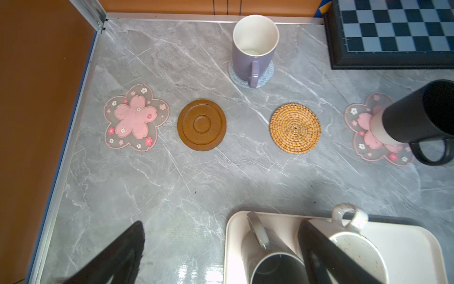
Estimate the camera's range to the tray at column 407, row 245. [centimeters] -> Estimated at 29 cm.
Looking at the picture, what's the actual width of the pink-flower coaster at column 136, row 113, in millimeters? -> Maybe 149 mm.
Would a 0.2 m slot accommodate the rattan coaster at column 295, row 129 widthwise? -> yes
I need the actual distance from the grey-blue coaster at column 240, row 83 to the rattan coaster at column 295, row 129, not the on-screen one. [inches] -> Roughly 6 in in a straight line.
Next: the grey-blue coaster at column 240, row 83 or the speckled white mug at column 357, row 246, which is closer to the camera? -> The speckled white mug, by the look of it.
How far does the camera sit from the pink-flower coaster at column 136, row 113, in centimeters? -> It's 37 cm away.
